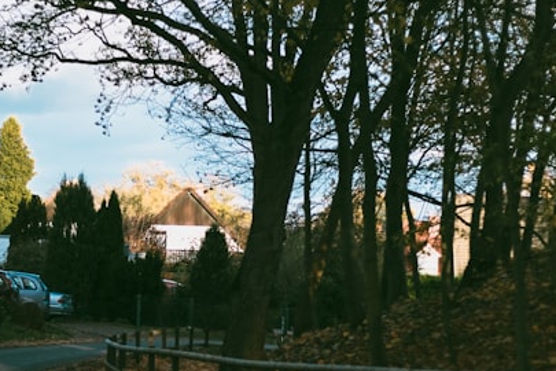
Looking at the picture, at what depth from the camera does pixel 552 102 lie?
26.7 metres

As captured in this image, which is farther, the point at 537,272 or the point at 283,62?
the point at 537,272

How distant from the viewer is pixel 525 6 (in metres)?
26.9

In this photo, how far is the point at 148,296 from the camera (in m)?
59.9

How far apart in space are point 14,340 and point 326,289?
40.4ft

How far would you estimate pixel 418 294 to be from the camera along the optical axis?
123 feet

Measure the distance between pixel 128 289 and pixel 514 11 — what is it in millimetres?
40444

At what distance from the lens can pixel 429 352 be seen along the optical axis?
88.1ft

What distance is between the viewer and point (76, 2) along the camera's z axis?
77.3 ft

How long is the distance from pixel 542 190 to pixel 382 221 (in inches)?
889

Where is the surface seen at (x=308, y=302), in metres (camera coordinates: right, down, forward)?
(0.81, 3.14, 40.76)

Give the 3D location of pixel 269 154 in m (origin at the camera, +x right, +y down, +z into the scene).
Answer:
(-0.13, -0.48, 23.91)

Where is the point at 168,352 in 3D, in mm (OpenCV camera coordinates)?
(-1953, 2969, 27004)

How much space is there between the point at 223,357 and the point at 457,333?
5744 millimetres

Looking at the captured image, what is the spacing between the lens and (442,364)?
84.0 ft

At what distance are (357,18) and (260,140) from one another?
286cm

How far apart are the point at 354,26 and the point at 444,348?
6.37 m

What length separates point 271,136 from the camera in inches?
941

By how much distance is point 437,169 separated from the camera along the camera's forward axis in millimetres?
35194
